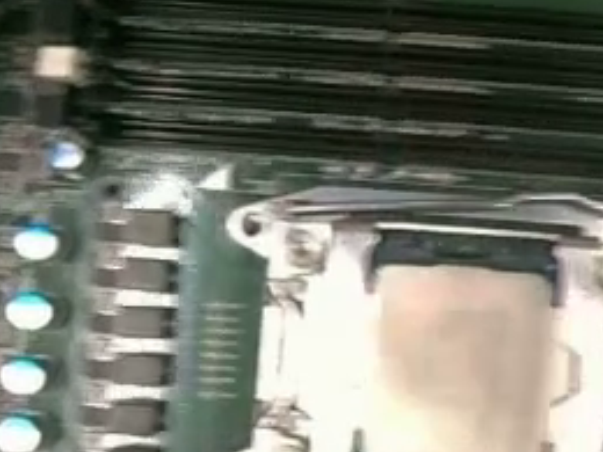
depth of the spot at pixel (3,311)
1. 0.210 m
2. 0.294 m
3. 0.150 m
1. 0.210 m
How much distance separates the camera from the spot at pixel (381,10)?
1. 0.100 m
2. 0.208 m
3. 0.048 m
2. 0.208 m
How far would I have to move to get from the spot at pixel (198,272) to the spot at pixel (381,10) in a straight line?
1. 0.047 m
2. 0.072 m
2. 0.072 m
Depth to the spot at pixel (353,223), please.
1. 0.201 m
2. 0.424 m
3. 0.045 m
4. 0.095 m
1. 0.201 m
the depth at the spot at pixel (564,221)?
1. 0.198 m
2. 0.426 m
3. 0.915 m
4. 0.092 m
1. 0.198 m
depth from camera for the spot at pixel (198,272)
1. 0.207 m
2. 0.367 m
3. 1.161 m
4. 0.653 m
1. 0.207 m
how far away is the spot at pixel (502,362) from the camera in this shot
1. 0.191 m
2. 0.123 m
1. 0.191 m
